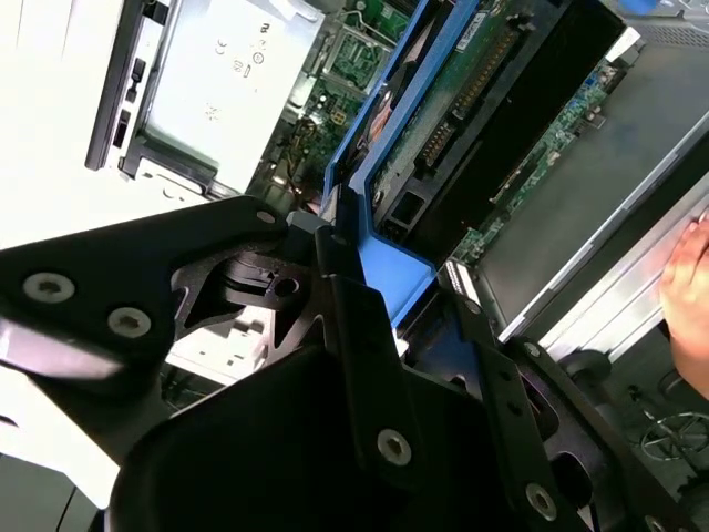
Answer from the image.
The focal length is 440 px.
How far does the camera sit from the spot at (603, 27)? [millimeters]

Somewhere near 104 mm.

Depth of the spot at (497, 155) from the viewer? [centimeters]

12.2 cm.

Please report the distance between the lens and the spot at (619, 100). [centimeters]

Its depth is about 38.6 cm.

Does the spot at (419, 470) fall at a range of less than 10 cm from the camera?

Yes

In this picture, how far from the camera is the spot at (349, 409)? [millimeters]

Estimated at 68 mm.

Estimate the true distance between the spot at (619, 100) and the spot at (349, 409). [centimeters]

43.1 cm or so.

